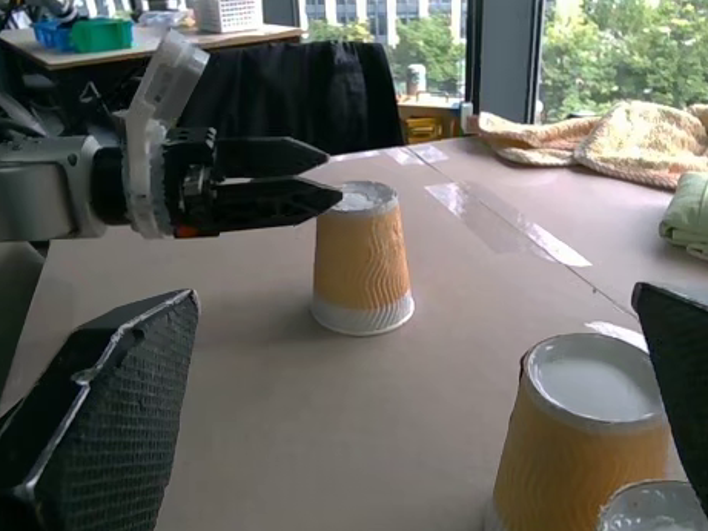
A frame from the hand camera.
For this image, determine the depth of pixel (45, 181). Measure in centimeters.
34.0 centimeters

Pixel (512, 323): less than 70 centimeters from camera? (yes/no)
yes

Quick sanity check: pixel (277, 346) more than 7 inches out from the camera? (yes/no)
yes

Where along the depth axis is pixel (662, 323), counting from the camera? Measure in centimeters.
9.3 centimeters

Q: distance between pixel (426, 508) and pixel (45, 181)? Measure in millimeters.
267 millimeters

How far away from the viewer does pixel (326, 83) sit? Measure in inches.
40.9 inches

